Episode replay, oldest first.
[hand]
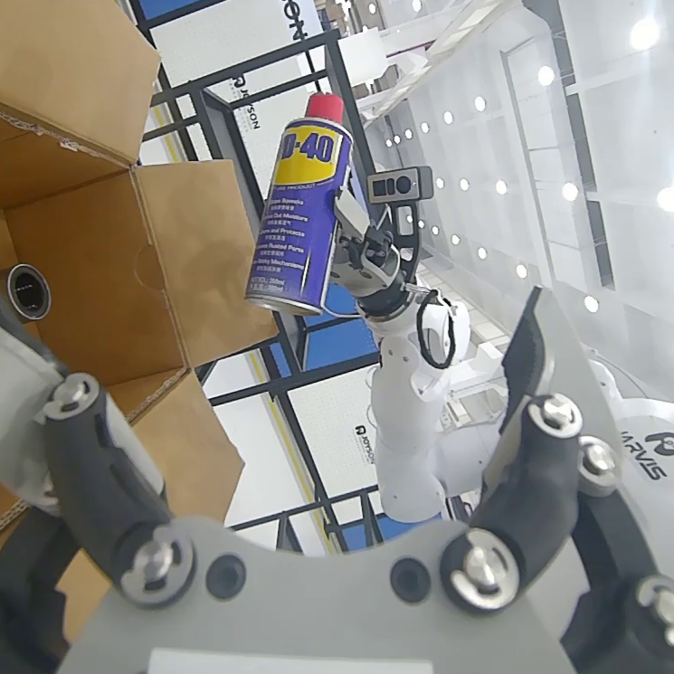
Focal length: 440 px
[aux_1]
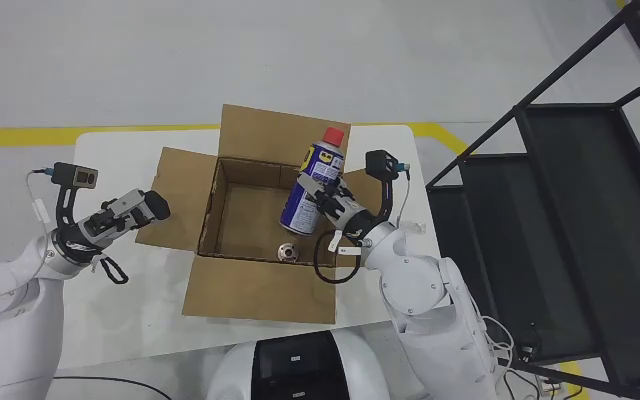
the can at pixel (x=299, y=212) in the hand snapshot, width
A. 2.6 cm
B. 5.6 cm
B
